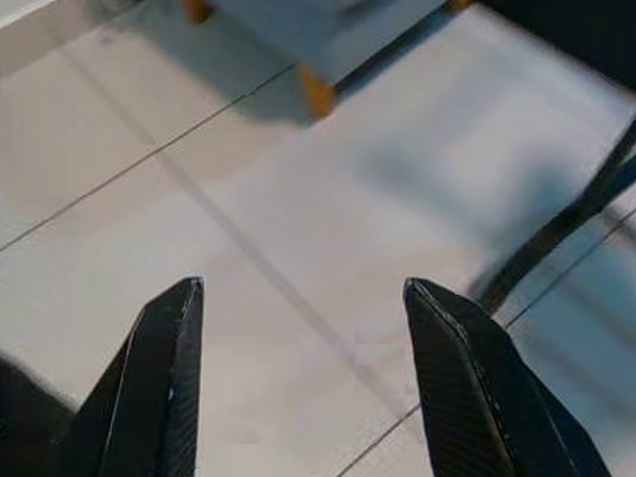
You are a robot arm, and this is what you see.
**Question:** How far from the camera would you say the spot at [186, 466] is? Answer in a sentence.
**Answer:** Seen from the camera, the spot at [186, 466] lies at a depth of 8.5 centimeters.

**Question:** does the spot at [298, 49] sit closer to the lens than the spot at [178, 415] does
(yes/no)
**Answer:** No.

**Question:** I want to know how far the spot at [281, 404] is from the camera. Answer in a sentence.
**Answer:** The depth of the spot at [281, 404] is 78.4 centimeters.

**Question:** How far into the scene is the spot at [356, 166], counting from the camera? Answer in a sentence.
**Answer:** Looking through the camera, the spot at [356, 166] is about 95.6 centimeters away.

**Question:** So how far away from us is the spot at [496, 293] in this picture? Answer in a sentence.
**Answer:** Measured from the camera, the spot at [496, 293] is 81.9 centimeters away.

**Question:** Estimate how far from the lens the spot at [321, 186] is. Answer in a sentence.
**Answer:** As far as I can tell, the spot at [321, 186] is 93.7 centimeters from the camera.

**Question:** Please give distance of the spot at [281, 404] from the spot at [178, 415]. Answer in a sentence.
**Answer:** As the crow flies, the spot at [281, 404] to the spot at [178, 415] is 72.8 centimeters.

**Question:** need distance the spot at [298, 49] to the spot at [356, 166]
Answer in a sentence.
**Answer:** A straight line from the spot at [298, 49] to the spot at [356, 166] would be 20.2 centimeters long.

